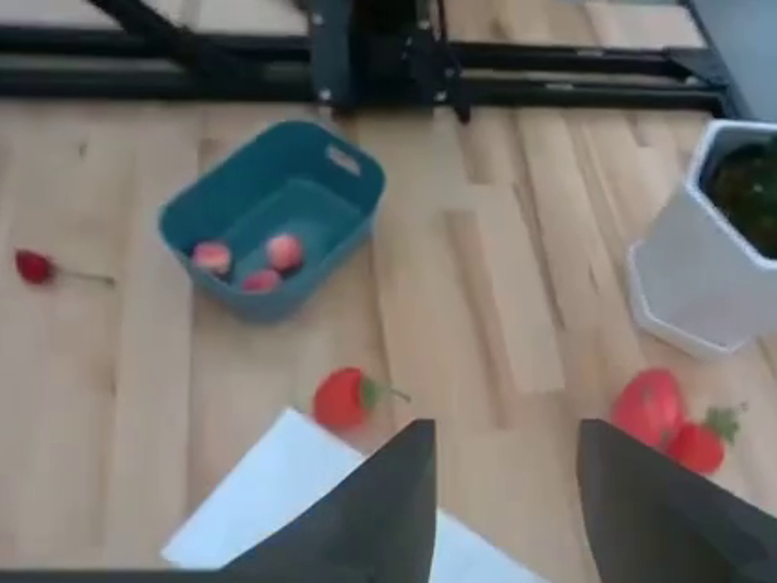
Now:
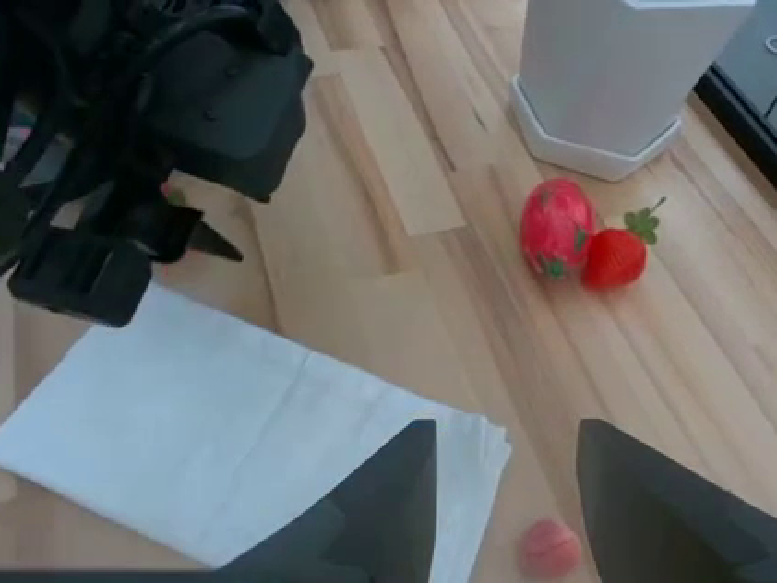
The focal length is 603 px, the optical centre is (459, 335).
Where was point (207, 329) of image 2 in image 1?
[344, 465]
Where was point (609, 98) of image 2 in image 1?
[718, 308]
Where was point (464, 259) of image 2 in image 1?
[562, 423]
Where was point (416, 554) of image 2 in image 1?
on the gripper
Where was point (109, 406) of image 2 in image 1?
[261, 526]
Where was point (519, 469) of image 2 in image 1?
out of view
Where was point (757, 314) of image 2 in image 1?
out of view
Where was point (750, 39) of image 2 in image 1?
out of view
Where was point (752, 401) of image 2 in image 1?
out of view
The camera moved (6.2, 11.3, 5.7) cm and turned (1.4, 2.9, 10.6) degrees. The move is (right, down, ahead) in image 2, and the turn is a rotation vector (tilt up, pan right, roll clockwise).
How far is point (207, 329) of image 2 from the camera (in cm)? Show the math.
Match in image 1: (344, 465)
Lens distortion: small
Without the rotation = (344, 465) rotated by (-1.4, -2.9, -10.6) degrees = (339, 504)
Parallax in y = 504 - 329 = 175 px
Pixels from centre = 504 - 335 = 169 px
Depth = (focal length × move down - pixels from centre × move ahead) / parallax = (603 × 11.3 - 169 × 5.7) / 175 = (6813.9 - 963.3) / 175 = 5850.6 / 175 = 33.4 cm
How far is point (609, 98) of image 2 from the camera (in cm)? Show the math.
Match in image 1: (718, 308)
Lens distortion: small
Without the rotation = (718, 308) rotated by (-1.4, -2.9, -10.6) degrees = (675, 280)
Parallax in y = 280 - 98 = 182 px
Pixels from centre = 280 - 335 = -55 px
Depth = (focal length × move down - pixels from centre × move ahead) / parallax = (603 × 11.3 - (-55) × 5.7) / 182 = (6813.9 - (-313.5)) / 182 = 7127.4 / 182 = 39.2 cm
